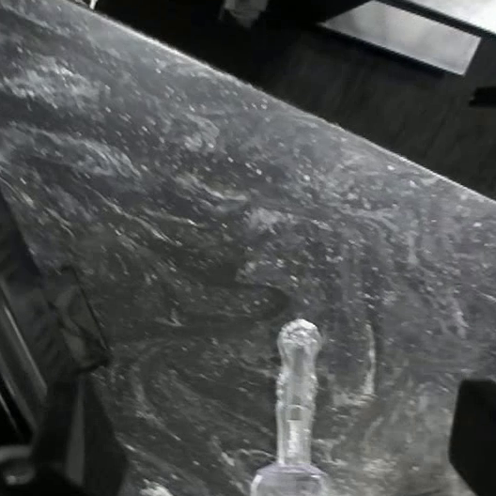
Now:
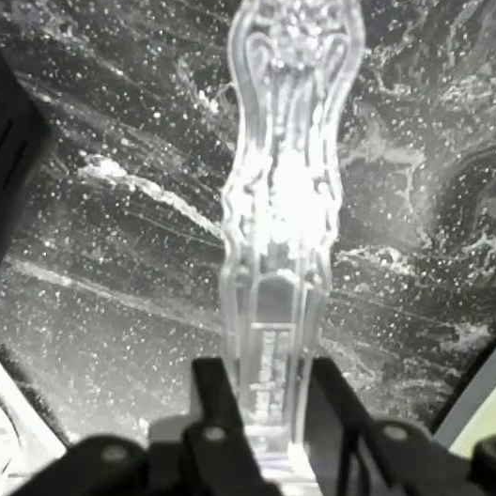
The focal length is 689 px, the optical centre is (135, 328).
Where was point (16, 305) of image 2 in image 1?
out of view
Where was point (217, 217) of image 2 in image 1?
out of view
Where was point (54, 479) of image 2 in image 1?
on the gripper
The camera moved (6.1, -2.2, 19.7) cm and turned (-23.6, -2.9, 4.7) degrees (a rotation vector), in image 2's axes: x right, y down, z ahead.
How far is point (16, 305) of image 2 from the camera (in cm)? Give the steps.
Match in image 1: out of view, so can't triangulate
Depth by eye ≈ 40.6 cm
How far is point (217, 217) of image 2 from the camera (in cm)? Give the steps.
Match in image 1: out of view, so can't triangulate
Depth by eye ≈ 34.6 cm
